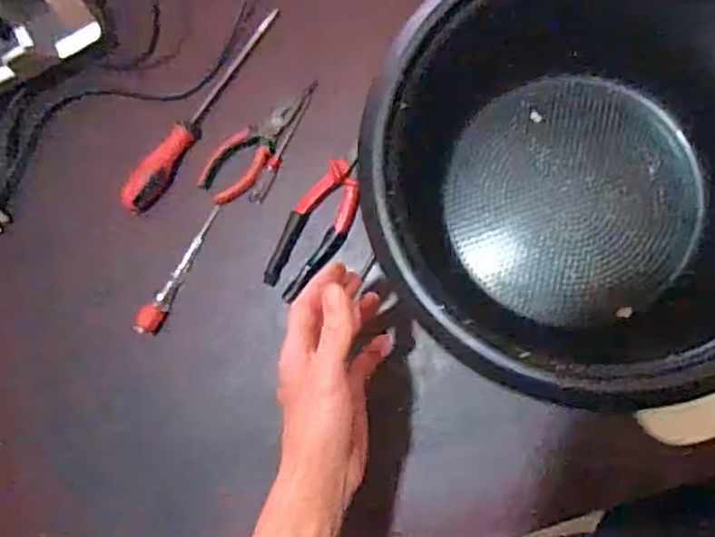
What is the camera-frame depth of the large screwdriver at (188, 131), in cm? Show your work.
Opposite edges: (278, 15), (121, 200)
Real size across the line of sight ~ 25.0 cm
Size in pixels = sqrt((278 - 121)**2 + (200 - 15)**2) = 243 px
Focal length ~ 690 px
Depth = focal length * real size / size in pixels = 690 * 25.0 / 243 = 71.0 cm
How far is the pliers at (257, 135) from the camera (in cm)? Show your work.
Opposite edges: (315, 81), (219, 205)
Real size across the line of sight ~ 16.2 cm
Size in pixels = sqrt((315 - 219)**2 + (205 - 81)**2) = 157 px
Depth = focal length * real size / size in pixels = 690 * 16.2 / 157 = 71.2 cm
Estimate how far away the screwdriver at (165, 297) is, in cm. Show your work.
Opposite edges: (220, 206), (136, 332)
Real size across the line of sight ~ 15.7 cm
Size in pixels = sqrt((220 - 136)**2 + (332 - 206)**2) = 151 px
Depth = focal length * real size / size in pixels = 690 * 15.7 / 151 = 71.7 cm
